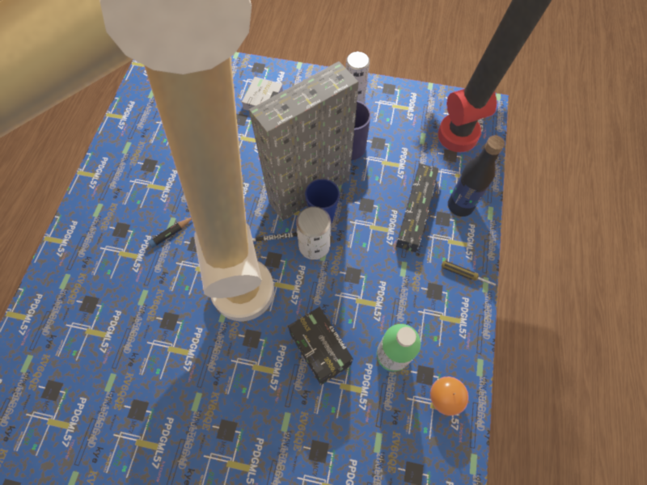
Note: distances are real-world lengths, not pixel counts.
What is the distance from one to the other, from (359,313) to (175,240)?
0.425 meters

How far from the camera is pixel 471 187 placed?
914mm

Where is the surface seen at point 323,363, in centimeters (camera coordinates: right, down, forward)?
(-0.1, 21.4, 81.5)

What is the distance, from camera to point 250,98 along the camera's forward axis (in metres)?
1.124

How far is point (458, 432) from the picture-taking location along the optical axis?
84.1 cm

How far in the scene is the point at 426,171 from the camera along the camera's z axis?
3.359 feet

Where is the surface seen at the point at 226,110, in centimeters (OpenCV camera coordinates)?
(-9.1, -12.3, 43.1)

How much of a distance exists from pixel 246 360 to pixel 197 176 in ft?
1.624

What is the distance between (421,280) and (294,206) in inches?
12.26

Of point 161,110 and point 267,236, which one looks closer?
point 161,110

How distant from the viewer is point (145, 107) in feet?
3.762

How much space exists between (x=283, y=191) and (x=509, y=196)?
4.381 ft

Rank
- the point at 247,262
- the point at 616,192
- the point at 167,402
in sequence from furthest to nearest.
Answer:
the point at 616,192
the point at 167,402
the point at 247,262

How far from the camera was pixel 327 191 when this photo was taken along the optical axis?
38.27 inches

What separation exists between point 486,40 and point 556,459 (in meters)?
1.891

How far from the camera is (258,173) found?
1.068 m

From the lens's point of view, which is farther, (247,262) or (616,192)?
(616,192)

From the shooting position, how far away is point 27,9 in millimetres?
309

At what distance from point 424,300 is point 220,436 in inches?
18.54

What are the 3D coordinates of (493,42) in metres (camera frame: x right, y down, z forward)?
(0.303, -0.357, 0.822)

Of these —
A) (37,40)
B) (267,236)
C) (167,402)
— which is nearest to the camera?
(37,40)

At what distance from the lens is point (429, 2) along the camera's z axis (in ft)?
7.910

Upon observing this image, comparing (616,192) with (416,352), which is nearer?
(416,352)
